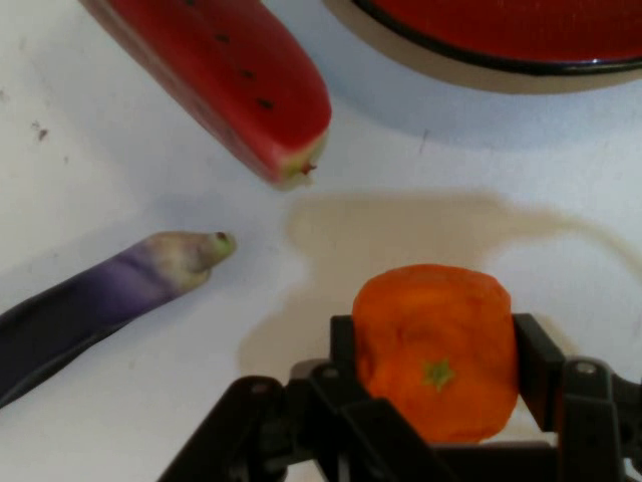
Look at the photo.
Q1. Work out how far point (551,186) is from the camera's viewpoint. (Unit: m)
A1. approx. 0.256 m

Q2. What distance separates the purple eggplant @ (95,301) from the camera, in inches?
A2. approx. 10.6 in

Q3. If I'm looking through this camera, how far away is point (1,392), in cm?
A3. approx. 27.9 cm

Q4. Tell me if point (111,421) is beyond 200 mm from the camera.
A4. yes

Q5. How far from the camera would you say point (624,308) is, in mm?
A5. approx. 252 mm

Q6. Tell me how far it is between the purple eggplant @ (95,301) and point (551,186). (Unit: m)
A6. approx. 0.202 m

